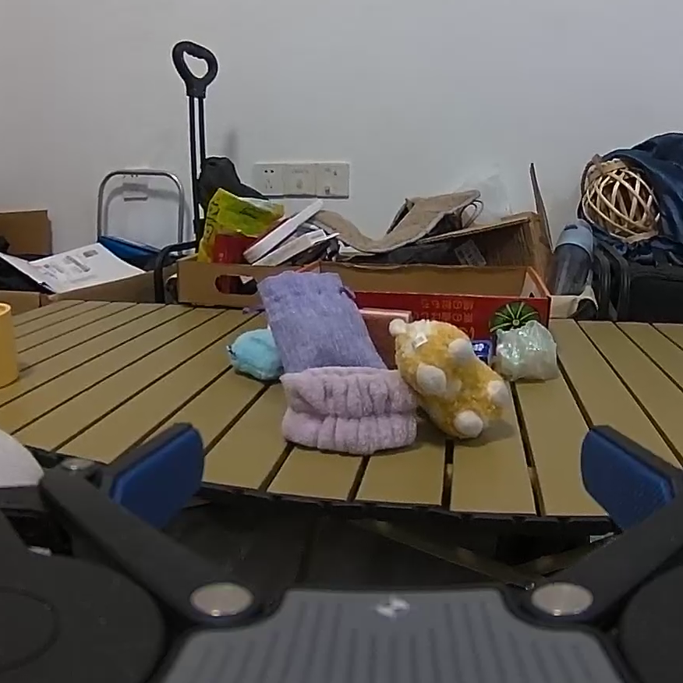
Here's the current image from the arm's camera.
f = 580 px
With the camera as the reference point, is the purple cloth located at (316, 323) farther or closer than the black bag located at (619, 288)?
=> closer
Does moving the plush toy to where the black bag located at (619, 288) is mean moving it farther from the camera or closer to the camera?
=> farther
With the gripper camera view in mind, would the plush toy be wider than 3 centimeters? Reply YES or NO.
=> YES
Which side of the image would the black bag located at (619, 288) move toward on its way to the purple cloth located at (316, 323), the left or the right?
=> left
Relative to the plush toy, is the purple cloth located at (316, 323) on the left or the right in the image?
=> left
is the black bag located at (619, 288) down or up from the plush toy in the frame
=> up
